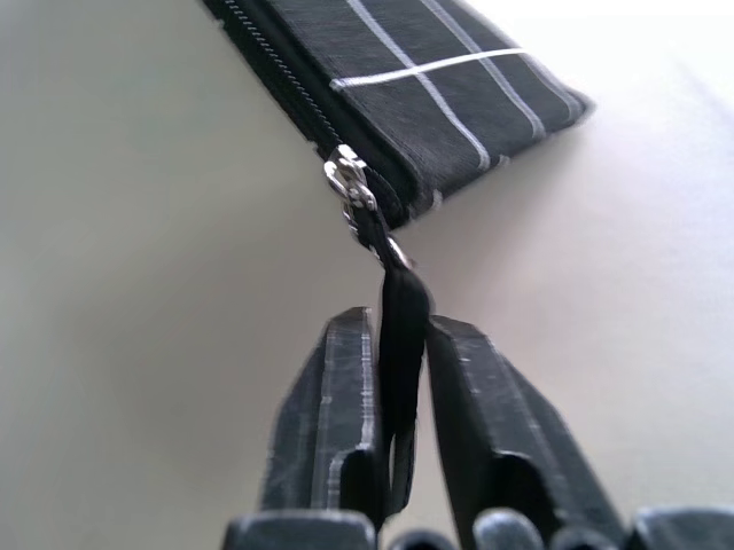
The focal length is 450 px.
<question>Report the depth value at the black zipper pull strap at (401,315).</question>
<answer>About 8.9 cm.</answer>
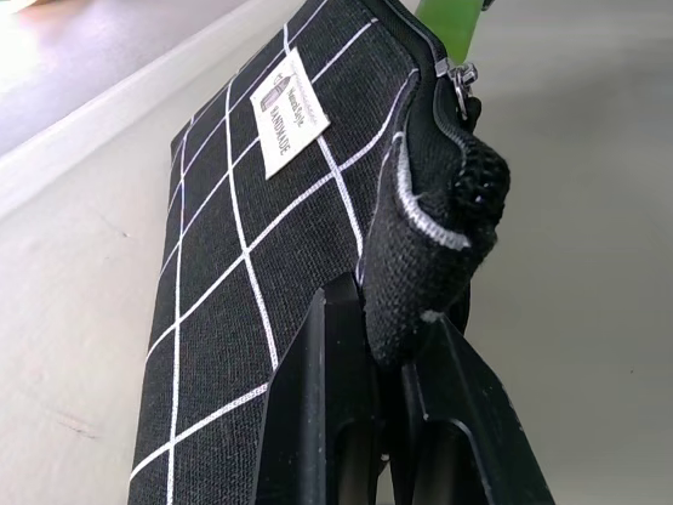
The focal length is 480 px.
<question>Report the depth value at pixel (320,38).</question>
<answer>About 16.1 cm.</answer>
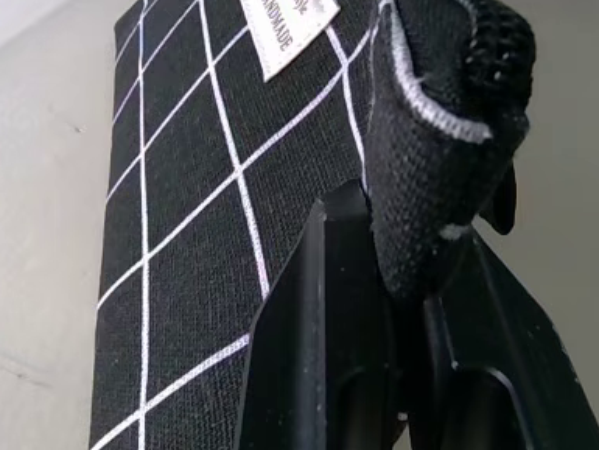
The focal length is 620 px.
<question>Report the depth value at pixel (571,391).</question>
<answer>About 6.2 cm.</answer>
